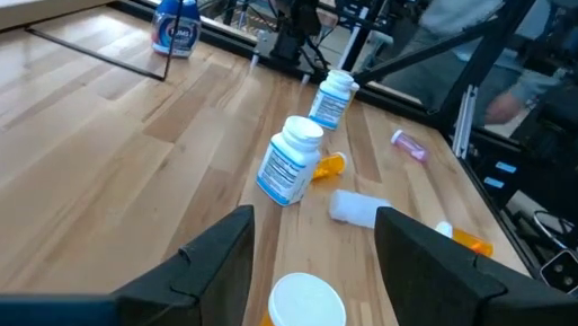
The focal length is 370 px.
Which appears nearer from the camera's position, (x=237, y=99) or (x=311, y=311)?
(x=311, y=311)

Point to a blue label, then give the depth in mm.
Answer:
[289, 164], 359 mm

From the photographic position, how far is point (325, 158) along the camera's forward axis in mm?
461

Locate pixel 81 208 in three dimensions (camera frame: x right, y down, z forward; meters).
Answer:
(-0.165, 0.036, 0.289)

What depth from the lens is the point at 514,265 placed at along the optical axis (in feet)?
1.453

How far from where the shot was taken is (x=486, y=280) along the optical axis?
0.210ft

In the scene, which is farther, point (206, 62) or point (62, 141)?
point (206, 62)

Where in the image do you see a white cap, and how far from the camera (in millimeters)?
(303, 315), 200 millimeters

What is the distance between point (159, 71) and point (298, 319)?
45.9 cm

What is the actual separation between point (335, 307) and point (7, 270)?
0.677 ft

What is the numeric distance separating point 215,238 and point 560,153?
93.2cm

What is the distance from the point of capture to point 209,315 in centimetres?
6.3

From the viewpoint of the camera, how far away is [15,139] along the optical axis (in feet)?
1.069

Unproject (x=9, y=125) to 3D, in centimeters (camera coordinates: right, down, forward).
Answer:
(-26.2, -3.5, 33.8)

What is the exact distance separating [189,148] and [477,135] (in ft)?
2.100

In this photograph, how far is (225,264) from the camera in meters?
0.072

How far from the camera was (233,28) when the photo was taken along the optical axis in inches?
32.85

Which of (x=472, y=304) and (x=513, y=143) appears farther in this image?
(x=513, y=143)

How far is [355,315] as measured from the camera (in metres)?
0.297
